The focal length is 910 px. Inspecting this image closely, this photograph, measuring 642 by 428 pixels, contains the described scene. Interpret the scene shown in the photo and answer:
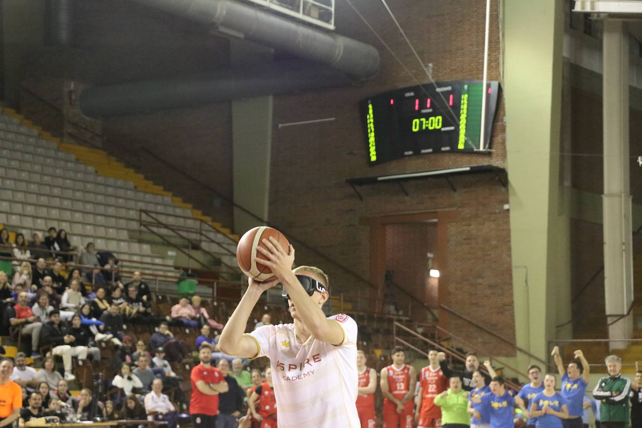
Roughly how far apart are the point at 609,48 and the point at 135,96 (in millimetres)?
12099

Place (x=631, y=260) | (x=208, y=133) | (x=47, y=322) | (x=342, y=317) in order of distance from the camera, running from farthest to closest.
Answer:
(x=208, y=133), (x=631, y=260), (x=47, y=322), (x=342, y=317)

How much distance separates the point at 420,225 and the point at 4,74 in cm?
1273

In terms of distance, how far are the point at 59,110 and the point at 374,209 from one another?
30.6 feet

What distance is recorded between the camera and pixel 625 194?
2005cm

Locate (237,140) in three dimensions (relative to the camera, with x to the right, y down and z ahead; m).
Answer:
(-2.28, -2.00, 24.80)

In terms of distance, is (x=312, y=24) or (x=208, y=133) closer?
(x=312, y=24)

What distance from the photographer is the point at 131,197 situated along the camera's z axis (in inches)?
915

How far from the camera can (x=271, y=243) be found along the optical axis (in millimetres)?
3977

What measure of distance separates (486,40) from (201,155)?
386 inches

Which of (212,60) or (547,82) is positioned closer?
(547,82)

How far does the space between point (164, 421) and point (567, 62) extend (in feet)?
44.9

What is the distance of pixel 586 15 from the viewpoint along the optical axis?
22438 millimetres

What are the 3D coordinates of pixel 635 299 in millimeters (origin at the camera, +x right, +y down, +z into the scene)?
(7912, 2159, 22844)

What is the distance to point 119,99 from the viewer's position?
2458 centimetres

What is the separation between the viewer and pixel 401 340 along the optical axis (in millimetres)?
20094

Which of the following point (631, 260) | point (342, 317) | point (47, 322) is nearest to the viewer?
point (342, 317)

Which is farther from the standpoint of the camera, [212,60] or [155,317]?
[212,60]

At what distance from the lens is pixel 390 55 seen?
22.6m

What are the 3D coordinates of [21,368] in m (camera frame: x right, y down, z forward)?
(-4.32, 2.23, 13.10)

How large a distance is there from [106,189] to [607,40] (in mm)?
12498

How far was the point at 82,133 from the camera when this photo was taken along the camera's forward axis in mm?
25641

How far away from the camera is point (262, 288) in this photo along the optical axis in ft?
13.5
